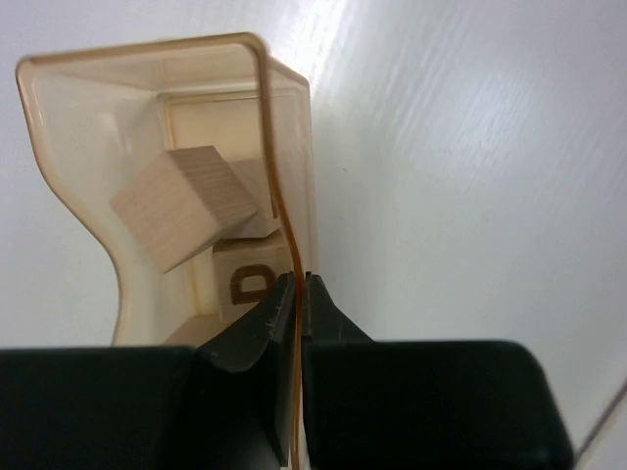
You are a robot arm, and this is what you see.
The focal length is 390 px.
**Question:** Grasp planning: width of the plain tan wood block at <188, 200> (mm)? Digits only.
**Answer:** 39

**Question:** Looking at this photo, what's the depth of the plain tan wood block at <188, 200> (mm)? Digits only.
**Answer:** 112

